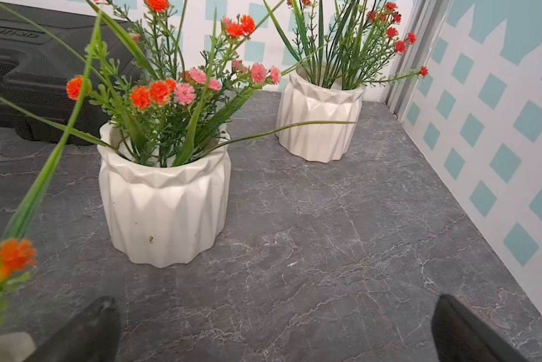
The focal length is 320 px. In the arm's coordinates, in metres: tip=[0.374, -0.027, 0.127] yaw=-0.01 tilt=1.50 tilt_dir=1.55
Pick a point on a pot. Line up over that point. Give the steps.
Pot: at (165, 205)
Where the gripper would land: below the image
Gap right in the image: about -0.065 m
Gap up in the image: about 0.097 m
Image right, in the arm's axes = (cos(yaw), sin(yaw)) = (cos(-0.01), sin(-0.01)) = (1.000, -0.010)
Image up, in the arm's axes = (-sin(yaw), cos(yaw)) = (0.010, 1.000)
Move = gap right * image right + gap up * image up = -0.065 * (1.000, -0.010) + 0.097 * (0.010, 1.000) = (-0.064, 0.098) m
Target = tip + move = (0.374, -0.027) + (-0.064, 0.098) = (0.310, 0.071) m
Length of the move = sqrt((-0.064)^2 + 0.098^2) = 0.117 m
Lined up already (within 0.02 m)? 0.117 >= 0.02, so no
